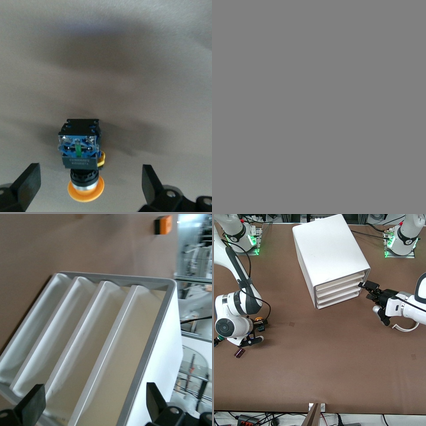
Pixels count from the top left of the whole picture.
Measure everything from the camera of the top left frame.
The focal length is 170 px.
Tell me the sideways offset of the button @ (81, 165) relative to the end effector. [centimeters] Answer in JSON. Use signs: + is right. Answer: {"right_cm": -1.0}
